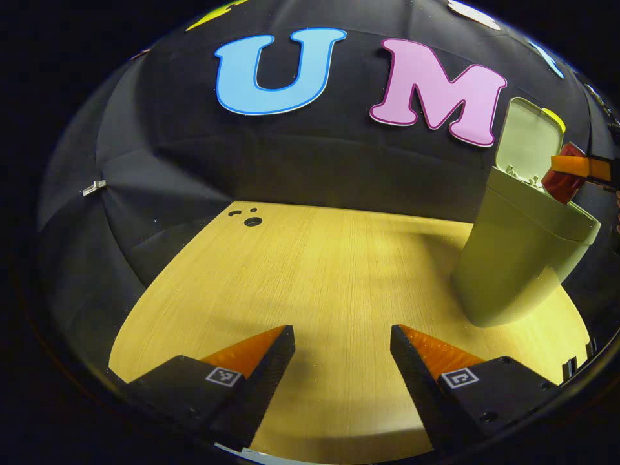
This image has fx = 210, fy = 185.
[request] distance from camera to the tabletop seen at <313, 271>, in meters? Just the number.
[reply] 0.418
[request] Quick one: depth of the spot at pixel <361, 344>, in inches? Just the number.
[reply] 10.5
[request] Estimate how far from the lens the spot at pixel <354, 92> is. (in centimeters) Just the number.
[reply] 37.2
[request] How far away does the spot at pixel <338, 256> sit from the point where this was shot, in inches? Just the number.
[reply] 18.2
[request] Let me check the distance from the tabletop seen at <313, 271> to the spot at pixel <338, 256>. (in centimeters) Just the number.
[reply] 7.7
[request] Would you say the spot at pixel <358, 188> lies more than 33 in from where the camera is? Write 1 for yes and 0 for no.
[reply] 0
